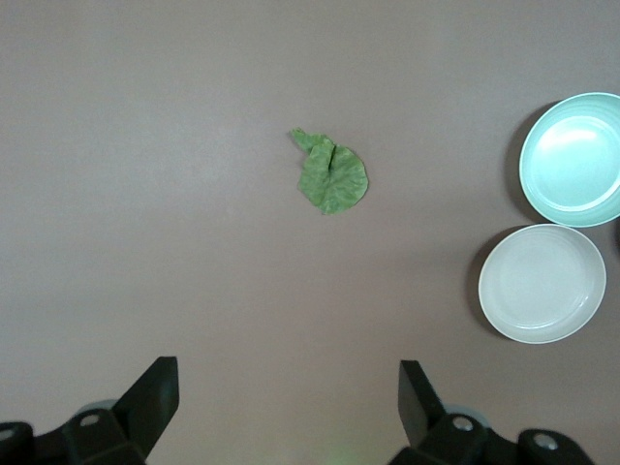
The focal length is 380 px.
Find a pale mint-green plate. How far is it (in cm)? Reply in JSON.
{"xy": [569, 169], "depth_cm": 57.9}
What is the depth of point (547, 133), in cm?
57.2
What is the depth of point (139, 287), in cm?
63.8
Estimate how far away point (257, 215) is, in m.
0.612
